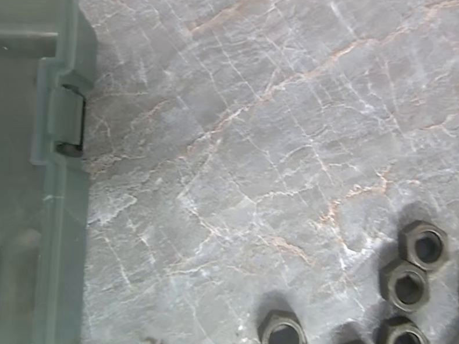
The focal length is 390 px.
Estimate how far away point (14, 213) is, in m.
0.18
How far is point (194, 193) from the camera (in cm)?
19.1
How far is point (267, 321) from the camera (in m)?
0.19
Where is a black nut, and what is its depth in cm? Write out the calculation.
Position in the image: (404, 284)
Edges: (380, 286), (428, 286)
Apparent size = 428 − 380 = 48 px
True size ≈ 2.3 cm
Distance = focal length × true size / apparent size = 390 × 2.3 / 48 = 18.7 cm
